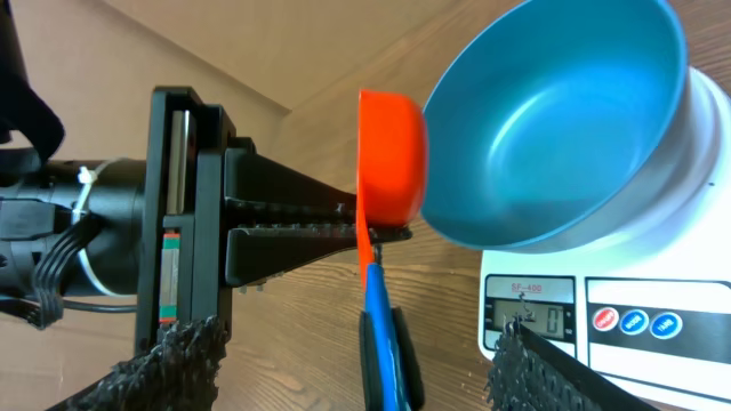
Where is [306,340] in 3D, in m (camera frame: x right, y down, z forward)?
(-0.075, 0.185, 0.500)

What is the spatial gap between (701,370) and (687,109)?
127 mm

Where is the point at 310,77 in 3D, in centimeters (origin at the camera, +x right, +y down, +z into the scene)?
(-10.8, -26.3, 76.7)

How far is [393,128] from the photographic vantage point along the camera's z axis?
5.74 inches

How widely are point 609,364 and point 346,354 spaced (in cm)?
27.9

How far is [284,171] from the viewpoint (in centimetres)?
14.2

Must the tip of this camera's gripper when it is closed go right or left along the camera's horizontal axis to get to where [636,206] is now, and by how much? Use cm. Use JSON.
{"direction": "right", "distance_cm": 13.7}

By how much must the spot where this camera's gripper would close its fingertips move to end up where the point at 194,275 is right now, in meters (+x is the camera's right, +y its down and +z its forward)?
(-0.057, -0.010, 0.031)

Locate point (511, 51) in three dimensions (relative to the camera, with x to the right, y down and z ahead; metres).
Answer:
(0.108, -0.110, 0.268)

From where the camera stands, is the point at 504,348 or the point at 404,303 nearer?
the point at 504,348

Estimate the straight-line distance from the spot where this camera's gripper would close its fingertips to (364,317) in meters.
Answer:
0.008

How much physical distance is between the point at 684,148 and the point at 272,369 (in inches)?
21.27

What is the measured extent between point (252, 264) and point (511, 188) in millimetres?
213

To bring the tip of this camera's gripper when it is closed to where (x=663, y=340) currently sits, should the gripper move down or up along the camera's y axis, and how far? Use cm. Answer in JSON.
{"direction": "down", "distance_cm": 3.8}

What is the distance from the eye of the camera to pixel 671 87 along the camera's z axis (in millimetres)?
194

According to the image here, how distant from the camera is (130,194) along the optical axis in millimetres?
135

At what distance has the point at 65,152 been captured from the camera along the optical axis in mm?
676

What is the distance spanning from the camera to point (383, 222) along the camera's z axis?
15.4 cm

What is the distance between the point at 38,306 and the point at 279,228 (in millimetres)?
104

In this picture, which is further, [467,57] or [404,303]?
[404,303]

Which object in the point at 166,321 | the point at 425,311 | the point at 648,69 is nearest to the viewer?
the point at 166,321

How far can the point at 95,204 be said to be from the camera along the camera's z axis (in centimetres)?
13.2

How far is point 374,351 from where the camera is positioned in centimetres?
9.3

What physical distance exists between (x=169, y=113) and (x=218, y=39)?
684mm

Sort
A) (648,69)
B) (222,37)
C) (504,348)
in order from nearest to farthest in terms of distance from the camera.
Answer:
(504,348) < (648,69) < (222,37)

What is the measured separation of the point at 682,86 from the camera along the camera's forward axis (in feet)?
0.497
